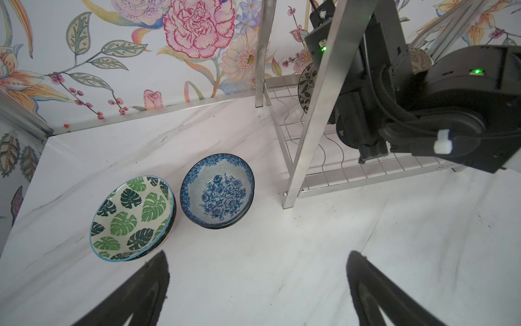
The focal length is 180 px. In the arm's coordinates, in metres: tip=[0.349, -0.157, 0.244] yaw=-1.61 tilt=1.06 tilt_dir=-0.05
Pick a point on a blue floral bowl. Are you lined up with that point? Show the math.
Blue floral bowl: at (218, 187)
Going straight down, the gripper lands at: (257, 281)
Error right in the picture ≈ -0.070 m
Error up in the picture ≈ 0.134 m
Picture right, in the arm's axes = (cos(yaw), sin(yaw)) = (cos(-1.61), sin(-1.61)) = (-0.039, -0.999)
Picture up, in the arm's axes = (-sin(yaw), cos(yaw)) = (0.999, -0.039)
Move = error right × picture right + error up × picture up = -0.070 × (-0.039, -0.999) + 0.134 × (0.999, -0.039) = (0.137, 0.065) m
Goal = tip + move = (0.349, -0.157) + (0.137, 0.065) = (0.486, -0.092) m
Length of the move = √(0.137² + 0.065²) = 0.152 m
Lined up (within 0.02 m)? 0.152 ≥ 0.02, so no
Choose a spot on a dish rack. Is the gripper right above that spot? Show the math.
Dish rack: at (308, 137)
Going straight down, the gripper lands at: (257, 281)
Error right in the picture ≈ 0.051 m
Error up in the picture ≈ 0.107 m
Picture right, in the arm's axes = (cos(yaw), sin(yaw)) = (cos(-1.61), sin(-1.61)) = (-0.039, -0.999)
Picture up, in the arm's axes = (-sin(yaw), cos(yaw)) = (0.999, -0.039)
Move = error right × picture right + error up × picture up = 0.051 × (-0.039, -0.999) + 0.107 × (0.999, -0.039) = (0.105, -0.055) m
Goal = tip + move = (0.349, -0.157) + (0.105, -0.055) = (0.454, -0.212) m
Length of the move = √(0.105² + (-0.055)²) = 0.119 m
Lined up (within 0.02 m)? 0.119 ≥ 0.02, so no
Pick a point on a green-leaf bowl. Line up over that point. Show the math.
Green-leaf bowl: at (134, 216)
Going straight down, the gripper lands at: (257, 281)
Error right in the picture ≈ -0.211 m
Error up in the picture ≈ 0.088 m
Picture right, in the arm's axes = (cos(yaw), sin(yaw)) = (cos(-1.61), sin(-1.61)) = (-0.039, -0.999)
Picture up, in the arm's axes = (-sin(yaw), cos(yaw)) = (0.999, -0.039)
Move = error right × picture right + error up × picture up = -0.211 × (-0.039, -0.999) + 0.088 × (0.999, -0.039) = (0.096, 0.207) m
Goal = tip + move = (0.349, -0.157) + (0.096, 0.207) = (0.445, 0.050) m
Length of the move = √(0.096² + 0.207²) = 0.228 m
Lined up already (within 0.02 m)? 0.228 ≥ 0.02, so no
